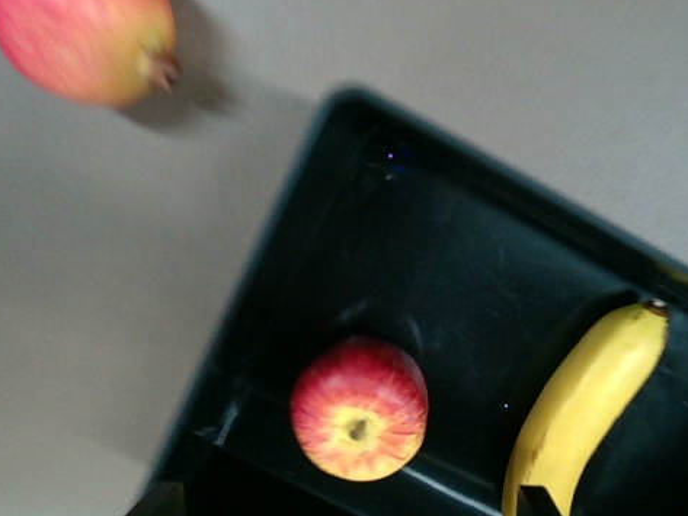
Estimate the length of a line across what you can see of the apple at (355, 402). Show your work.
Physical size: about 6.8 cm
Endpoints: (319, 357), (404, 464)
Size in the image = sqrt((404 - 319)^2 + (464 - 357)^2) = 137 px
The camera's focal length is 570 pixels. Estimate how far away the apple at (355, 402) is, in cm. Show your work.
Distance = focal length * physical size / size in the image = 570 * 6.8 / 137 = 28.3 cm
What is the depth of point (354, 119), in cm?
24.4
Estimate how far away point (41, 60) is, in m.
0.241
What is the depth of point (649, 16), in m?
0.280
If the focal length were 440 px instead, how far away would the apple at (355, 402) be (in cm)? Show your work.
Distance = focal length * physical size / size in the image = 440 * 6.8 / 137 = 21.8 cm
